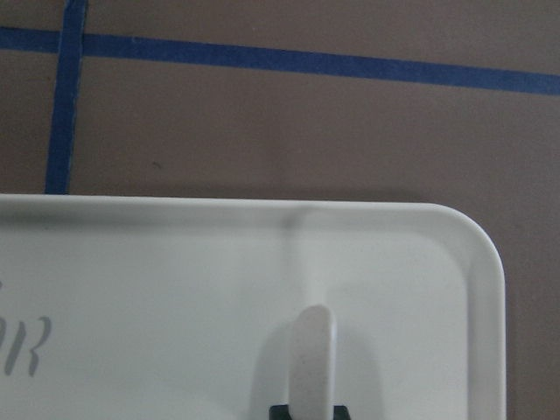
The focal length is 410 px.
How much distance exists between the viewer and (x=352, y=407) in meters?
0.168

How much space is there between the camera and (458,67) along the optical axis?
0.186 meters

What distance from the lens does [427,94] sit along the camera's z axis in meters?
0.184

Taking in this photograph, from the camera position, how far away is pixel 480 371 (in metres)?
0.172

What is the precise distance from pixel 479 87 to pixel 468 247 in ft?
0.245

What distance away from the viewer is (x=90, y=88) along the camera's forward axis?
173 millimetres

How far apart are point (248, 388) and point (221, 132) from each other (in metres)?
0.107

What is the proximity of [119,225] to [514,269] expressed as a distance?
0.172 metres

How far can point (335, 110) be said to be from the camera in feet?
0.592

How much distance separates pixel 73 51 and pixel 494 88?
188 mm

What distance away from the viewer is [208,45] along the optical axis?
0.584 ft

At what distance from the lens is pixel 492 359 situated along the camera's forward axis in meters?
0.171

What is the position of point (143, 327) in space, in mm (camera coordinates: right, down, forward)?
(-55, 46, 164)

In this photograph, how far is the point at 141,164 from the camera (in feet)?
0.565

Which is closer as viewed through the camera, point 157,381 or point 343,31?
point 157,381

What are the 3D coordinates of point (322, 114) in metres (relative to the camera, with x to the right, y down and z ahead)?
(0.019, -0.043, 0.180)

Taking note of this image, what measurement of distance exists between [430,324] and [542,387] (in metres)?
0.060

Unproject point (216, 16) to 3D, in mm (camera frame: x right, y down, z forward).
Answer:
(-28, -86, 179)

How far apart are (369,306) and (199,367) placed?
0.243ft

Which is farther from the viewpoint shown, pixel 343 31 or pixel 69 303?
pixel 343 31
